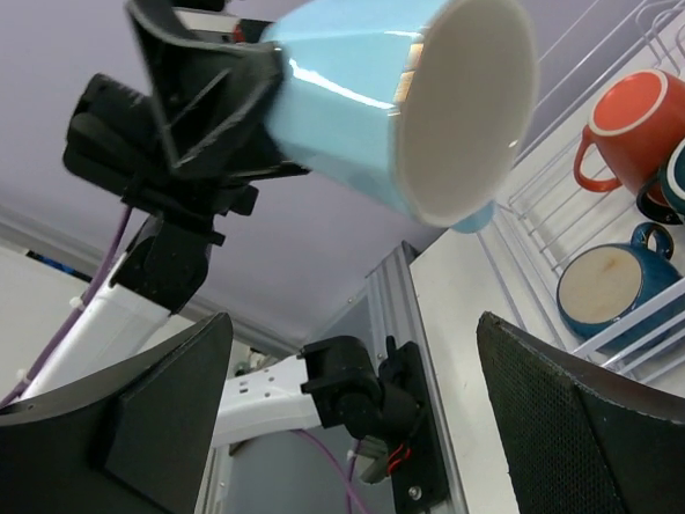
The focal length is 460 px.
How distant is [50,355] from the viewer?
0.391 metres

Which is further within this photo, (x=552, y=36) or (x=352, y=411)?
(x=552, y=36)

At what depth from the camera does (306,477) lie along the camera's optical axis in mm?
640

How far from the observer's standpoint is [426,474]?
0.460 m

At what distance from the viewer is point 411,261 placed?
27.51 inches

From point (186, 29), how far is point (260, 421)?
1.170ft

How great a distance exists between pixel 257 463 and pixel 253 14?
68.1cm

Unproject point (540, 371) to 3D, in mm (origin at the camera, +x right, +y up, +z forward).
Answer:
(44, -25, 99)

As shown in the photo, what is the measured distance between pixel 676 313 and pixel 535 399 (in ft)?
0.844

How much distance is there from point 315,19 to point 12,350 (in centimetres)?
267.7

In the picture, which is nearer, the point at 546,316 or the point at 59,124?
the point at 546,316

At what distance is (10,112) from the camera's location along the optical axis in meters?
0.580

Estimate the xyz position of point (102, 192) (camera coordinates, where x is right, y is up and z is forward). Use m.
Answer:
(-0.342, 0.092, 0.654)

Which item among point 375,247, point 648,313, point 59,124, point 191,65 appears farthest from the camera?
point 375,247

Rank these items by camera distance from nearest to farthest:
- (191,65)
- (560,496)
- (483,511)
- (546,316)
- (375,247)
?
(560,496) < (191,65) < (483,511) < (546,316) < (375,247)

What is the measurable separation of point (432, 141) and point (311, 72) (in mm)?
50

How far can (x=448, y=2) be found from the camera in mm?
134

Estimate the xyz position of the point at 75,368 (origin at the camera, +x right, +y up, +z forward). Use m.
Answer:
(-0.225, -0.094, 0.387)

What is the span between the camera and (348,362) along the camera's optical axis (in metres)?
0.460

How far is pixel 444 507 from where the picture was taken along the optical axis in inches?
17.07

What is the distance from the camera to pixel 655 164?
32.0 centimetres

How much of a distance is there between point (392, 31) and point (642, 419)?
0.123 metres
